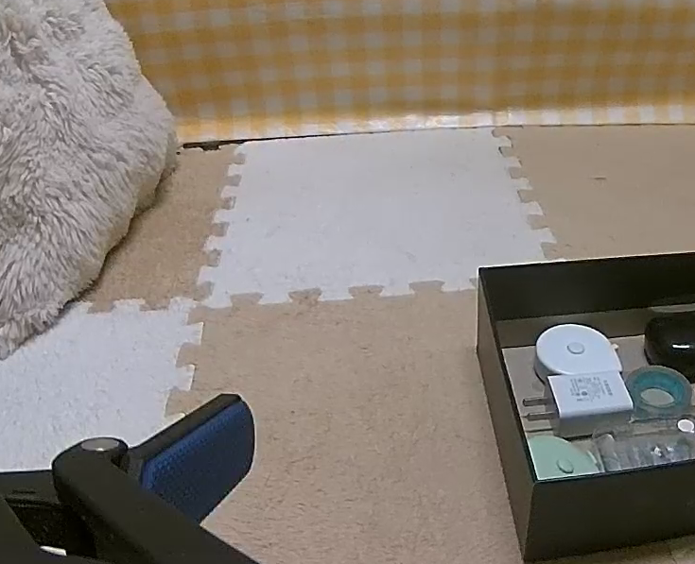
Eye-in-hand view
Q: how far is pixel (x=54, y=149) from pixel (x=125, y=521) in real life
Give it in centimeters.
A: Approximately 50.9cm.
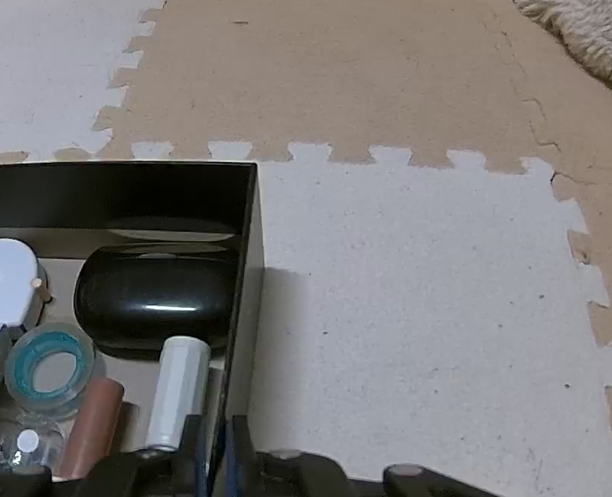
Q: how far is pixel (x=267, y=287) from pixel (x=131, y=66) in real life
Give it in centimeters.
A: Approximately 22.2cm.
